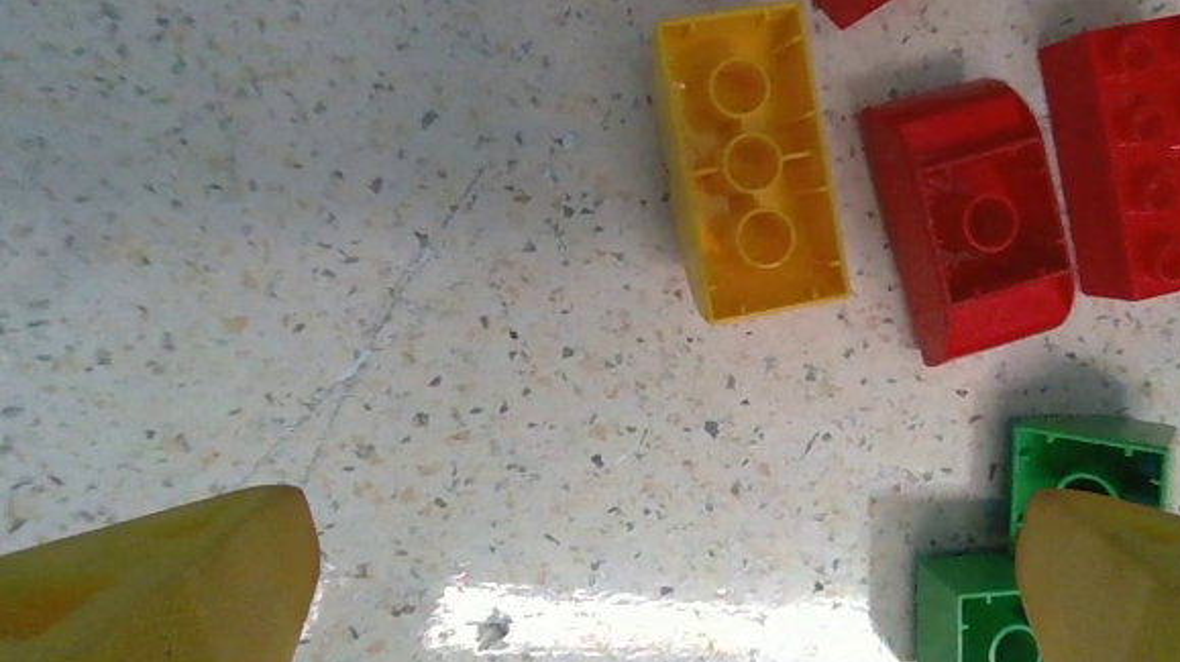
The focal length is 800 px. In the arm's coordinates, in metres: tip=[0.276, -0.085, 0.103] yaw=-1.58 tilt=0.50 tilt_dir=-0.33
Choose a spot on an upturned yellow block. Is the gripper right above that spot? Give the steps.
Upturned yellow block: at (751, 161)
Spot straight below the gripper: (597, 390)
Error right in the picture ≈ 0.032 m
Error up in the picture ≈ 0.051 m
Picture right, in the arm's axes = (cos(yaw), sin(yaw)) = (cos(-1.58), sin(-1.58)) = (-0.009, -1.000)
Picture up, in the arm's axes = (-sin(yaw), cos(yaw)) = (1.000, -0.009)
Move = error right × picture right + error up × picture up = 0.032 × (-0.009, -1.000) + 0.051 × (1.000, -0.009) = (0.051, -0.032) m
Target = tip + move = (0.276, -0.085) + (0.051, -0.032) = (0.327, -0.117) m
Length of the move = √(0.051² + (-0.032)²) = 0.060 m
Lined up (within 0.02 m)? 0.060 ≥ 0.02, so no
